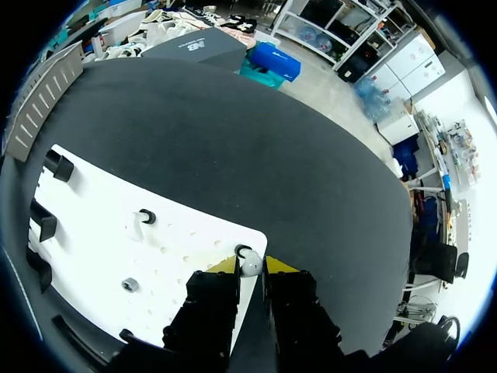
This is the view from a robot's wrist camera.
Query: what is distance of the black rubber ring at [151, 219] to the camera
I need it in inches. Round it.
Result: 4
